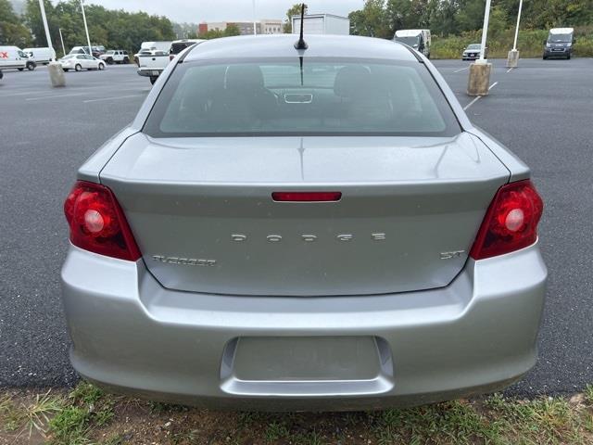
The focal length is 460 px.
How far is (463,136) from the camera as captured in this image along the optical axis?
1.96 meters

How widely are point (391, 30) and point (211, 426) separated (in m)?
85.9

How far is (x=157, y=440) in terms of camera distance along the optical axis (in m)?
1.98

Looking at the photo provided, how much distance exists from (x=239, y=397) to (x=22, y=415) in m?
1.23

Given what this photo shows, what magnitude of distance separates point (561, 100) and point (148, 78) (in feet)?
64.4

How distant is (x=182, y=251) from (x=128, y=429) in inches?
39.1

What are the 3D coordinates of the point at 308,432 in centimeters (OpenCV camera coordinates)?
(5, 91, 202)

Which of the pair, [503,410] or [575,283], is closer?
[503,410]

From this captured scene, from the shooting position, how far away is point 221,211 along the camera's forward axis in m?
1.49

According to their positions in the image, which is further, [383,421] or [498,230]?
[383,421]

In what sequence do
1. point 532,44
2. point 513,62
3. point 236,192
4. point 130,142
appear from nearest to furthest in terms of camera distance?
point 236,192 < point 130,142 < point 513,62 < point 532,44

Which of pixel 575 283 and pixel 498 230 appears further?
pixel 575 283

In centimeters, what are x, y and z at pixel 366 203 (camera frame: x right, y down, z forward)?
(22, -6, 147)

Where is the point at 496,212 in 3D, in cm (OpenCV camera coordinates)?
(68, -3, 159)

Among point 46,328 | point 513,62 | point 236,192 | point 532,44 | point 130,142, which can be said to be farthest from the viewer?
point 532,44

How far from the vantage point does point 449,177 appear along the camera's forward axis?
1.51m

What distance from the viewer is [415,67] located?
96.6 inches

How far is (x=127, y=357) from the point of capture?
157cm

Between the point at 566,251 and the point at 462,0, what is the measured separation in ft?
271

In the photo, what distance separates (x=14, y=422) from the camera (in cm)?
208

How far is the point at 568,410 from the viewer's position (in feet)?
6.93

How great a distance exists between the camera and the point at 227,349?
1.52 metres

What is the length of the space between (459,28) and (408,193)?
78.9 meters
